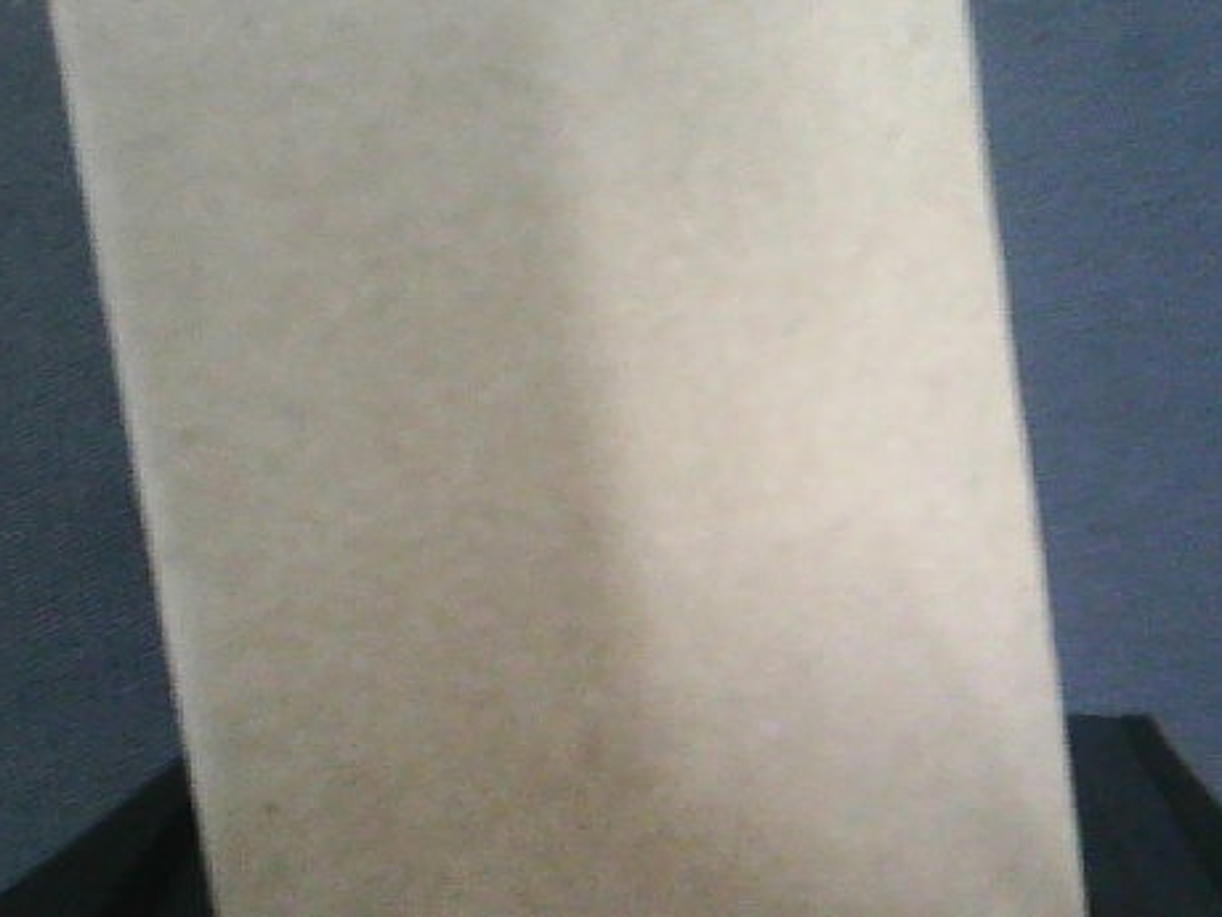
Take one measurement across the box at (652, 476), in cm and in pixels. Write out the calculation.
True span ≈ 5.3 cm
Edges: (151, 544), (1020, 428)
Span in pixels = √((1020 − 151)² + (544 − 428)²) = 877 px
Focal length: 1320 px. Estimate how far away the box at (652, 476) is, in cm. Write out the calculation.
Distance = focal length × true span / span in pixels = 1320 × 5.3 / 877 = 8.0 cm
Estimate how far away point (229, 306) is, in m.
0.079
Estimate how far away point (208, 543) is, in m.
0.080
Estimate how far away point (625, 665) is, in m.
0.080
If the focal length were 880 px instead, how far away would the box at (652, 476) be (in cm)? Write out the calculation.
Distance = focal length × true span / span in pixels = 880 × 5.3 / 877 = 5.3 cm
